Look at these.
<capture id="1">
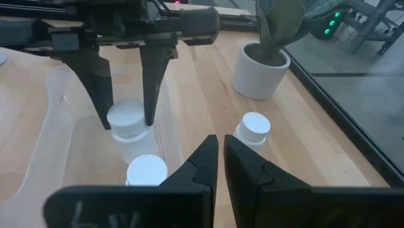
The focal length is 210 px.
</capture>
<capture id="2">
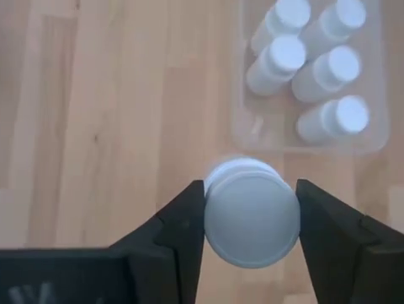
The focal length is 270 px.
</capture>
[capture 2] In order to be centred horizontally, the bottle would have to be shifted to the left.
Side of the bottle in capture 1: left.
